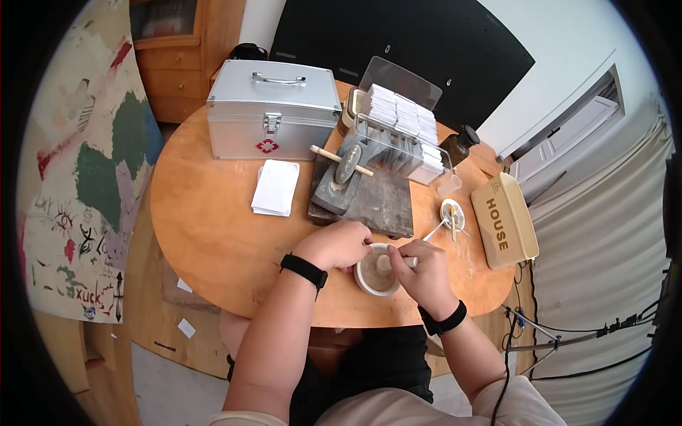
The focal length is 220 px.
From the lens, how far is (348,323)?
35.7 cm

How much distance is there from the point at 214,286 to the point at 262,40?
1146 mm

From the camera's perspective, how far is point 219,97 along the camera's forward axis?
0.874ft

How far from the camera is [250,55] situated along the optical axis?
0.84 m

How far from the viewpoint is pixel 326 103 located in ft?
1.13

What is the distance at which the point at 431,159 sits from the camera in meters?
0.54

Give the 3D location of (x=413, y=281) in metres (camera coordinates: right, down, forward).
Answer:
(0.094, 0.105, 0.297)

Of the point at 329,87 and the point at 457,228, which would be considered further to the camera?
the point at 457,228

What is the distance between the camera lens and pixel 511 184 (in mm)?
587

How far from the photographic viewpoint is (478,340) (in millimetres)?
259

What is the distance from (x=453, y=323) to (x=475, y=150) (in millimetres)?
1765

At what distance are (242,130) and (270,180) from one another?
109 millimetres

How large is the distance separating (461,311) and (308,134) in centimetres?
41.1

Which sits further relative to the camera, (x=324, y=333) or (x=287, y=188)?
(x=324, y=333)

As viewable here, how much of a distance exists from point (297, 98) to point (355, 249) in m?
0.27

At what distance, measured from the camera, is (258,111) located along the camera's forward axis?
12.25 inches

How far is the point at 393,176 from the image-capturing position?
510 millimetres

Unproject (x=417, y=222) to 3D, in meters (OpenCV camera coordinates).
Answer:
(0.171, 0.034, 0.532)

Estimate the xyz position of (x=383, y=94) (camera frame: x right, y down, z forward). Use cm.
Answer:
(9.0, -30.9, 52.7)

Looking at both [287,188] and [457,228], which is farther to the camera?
[457,228]

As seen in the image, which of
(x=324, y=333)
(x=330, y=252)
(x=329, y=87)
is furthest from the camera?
(x=324, y=333)

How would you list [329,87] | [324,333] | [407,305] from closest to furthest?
[329,87], [407,305], [324,333]

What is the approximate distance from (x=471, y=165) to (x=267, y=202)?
81.0cm
